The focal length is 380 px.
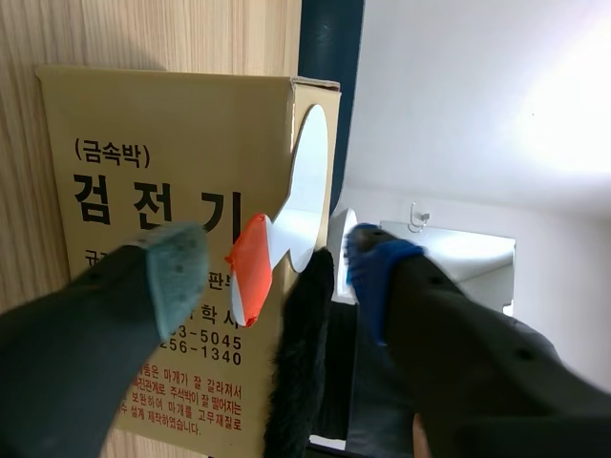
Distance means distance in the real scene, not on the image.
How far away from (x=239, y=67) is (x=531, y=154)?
2064 mm

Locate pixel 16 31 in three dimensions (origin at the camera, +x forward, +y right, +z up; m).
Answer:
(0.134, -0.107, 0.071)

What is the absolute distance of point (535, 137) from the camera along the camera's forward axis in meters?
1.830

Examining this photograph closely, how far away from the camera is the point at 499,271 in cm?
266.2

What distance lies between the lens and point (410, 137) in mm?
2052

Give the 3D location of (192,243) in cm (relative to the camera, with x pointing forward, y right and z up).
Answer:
(11.9, -3.8, -0.5)

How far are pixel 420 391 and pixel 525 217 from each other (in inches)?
114.09

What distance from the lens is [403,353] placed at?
102 millimetres

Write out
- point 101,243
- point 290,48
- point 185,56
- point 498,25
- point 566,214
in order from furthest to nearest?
point 566,214 > point 498,25 > point 290,48 > point 185,56 > point 101,243

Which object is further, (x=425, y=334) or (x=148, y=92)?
(x=148, y=92)

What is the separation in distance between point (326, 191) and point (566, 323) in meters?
2.787

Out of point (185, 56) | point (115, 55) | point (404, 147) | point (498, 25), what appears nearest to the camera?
point (115, 55)

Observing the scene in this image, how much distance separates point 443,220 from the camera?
268.2 centimetres

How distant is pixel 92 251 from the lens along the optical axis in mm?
162

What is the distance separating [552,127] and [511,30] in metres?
0.664

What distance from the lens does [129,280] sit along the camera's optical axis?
0.301 ft

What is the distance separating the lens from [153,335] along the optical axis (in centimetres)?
10.0

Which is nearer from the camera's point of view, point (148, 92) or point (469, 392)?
point (469, 392)

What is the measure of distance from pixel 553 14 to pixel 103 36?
1470 millimetres

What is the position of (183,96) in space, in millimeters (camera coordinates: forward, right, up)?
(131, -45, 46)

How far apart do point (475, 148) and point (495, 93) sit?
46.6cm

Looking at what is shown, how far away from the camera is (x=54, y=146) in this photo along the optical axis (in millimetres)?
150

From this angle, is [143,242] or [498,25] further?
[498,25]
